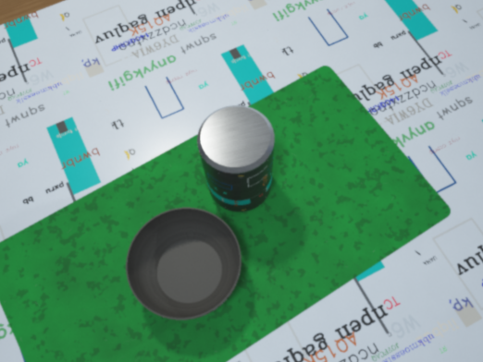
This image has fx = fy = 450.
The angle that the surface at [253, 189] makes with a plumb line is 0 degrees.
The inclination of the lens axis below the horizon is 65 degrees.
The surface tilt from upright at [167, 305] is 41 degrees.
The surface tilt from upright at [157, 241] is 38 degrees.
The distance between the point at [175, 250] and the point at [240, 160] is 14 centimetres.
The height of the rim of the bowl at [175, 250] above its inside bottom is 4 centimetres.
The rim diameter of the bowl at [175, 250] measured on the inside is 11 centimetres.
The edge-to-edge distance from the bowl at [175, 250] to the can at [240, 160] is 2 centimetres.
